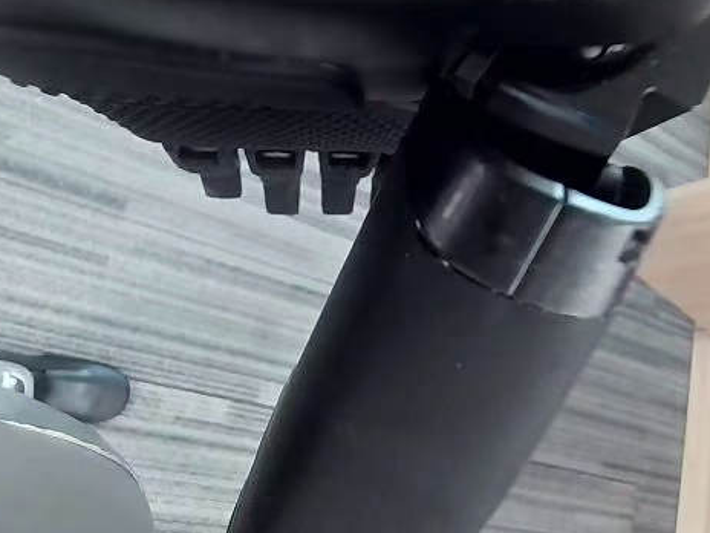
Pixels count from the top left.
Camera distance of the spot at pixel [45, 244]? (in millimetres)
about 517 millimeters
How far into the scene is the spot at pixel [185, 360], counting from the camera? (in millimetres)
about 565 millimeters
Find the distance between the spot at pixel [216, 236] and the camera. (in millimetres)
about 592 millimeters
Tell me the distance between the camera and the spot at pixel [11, 112]. (in millimetres)
about 519 millimeters
Would you say the spot at pixel [700, 212] sits under 1000 millimeters away from the camera? (Y/N)
Y
